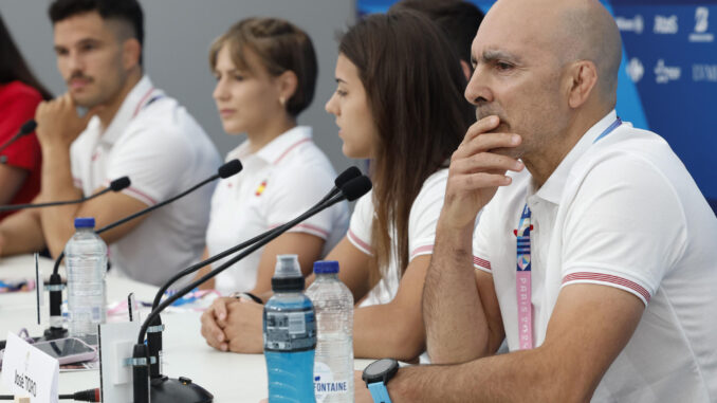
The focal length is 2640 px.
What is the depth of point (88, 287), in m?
4.52
